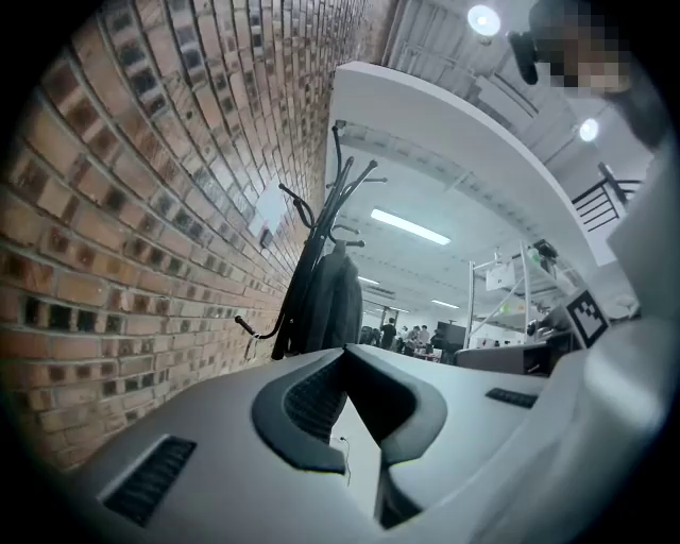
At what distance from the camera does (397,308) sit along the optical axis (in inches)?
156.26

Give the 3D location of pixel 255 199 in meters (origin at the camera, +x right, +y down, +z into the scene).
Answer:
(-0.362, -0.299, 0.604)

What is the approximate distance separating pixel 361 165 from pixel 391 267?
282.7 centimetres

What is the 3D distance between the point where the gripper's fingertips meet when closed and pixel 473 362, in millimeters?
140

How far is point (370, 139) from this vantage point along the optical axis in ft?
4.54

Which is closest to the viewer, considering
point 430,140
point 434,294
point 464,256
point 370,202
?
point 430,140

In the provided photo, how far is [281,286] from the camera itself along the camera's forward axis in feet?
4.40

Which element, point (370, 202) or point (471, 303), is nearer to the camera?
point (471, 303)

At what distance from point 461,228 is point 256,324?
111.59 inches

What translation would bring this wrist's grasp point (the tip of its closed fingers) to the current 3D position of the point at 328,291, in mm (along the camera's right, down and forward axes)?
(-32, -8, 207)

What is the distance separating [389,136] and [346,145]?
43.8 cm

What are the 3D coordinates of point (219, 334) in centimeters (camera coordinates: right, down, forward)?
(-55.7, 30.0, 60.4)

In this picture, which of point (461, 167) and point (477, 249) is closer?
point (461, 167)

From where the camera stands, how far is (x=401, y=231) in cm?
264.4

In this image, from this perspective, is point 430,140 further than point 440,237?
No

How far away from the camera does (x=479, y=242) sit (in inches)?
84.85

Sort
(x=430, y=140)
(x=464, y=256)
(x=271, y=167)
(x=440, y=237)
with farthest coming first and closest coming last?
(x=464, y=256) > (x=440, y=237) > (x=430, y=140) > (x=271, y=167)

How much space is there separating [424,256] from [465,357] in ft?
11.26

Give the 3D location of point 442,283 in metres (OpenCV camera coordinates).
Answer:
(2.784, 0.383, 3.945)

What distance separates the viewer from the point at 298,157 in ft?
2.65

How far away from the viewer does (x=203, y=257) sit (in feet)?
1.39

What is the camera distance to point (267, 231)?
803mm

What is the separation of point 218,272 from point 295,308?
384mm

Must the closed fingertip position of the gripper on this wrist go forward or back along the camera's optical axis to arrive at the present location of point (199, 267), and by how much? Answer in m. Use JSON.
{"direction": "forward", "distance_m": 0.305}

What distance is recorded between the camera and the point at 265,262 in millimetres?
902

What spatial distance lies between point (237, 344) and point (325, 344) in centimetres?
82.0

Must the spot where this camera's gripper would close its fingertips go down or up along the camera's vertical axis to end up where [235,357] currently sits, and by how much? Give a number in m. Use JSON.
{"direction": "down", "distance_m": 0.481}
